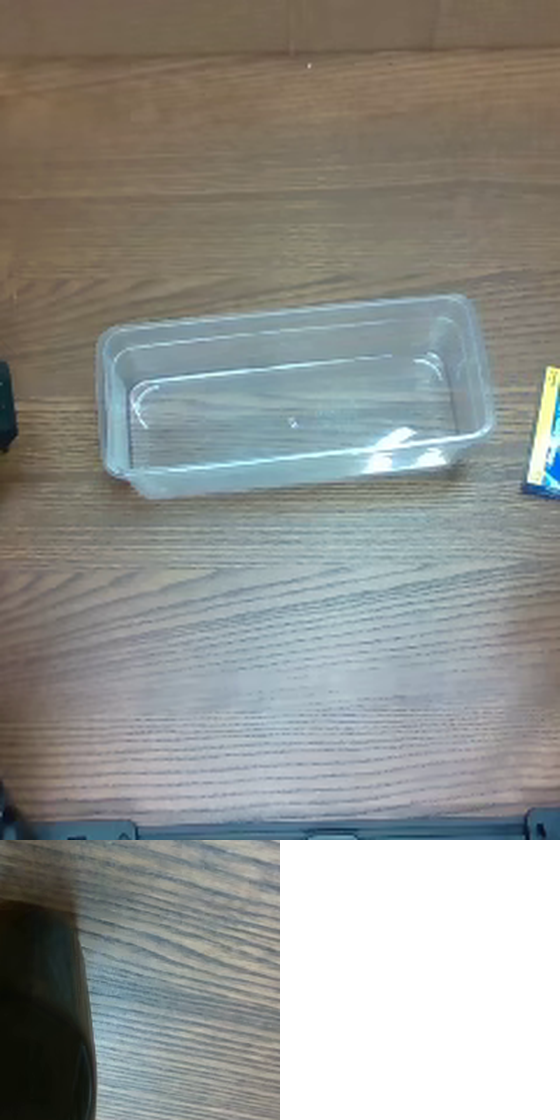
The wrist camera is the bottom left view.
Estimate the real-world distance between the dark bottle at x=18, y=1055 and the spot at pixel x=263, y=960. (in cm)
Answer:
9.7 cm
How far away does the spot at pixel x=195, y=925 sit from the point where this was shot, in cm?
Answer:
14.8 cm
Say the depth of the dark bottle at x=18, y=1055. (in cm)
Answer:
8.7 cm
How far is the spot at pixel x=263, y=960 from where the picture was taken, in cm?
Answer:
15.9 cm
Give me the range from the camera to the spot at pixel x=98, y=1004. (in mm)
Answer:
159 mm
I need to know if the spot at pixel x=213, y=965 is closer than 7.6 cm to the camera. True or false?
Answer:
False
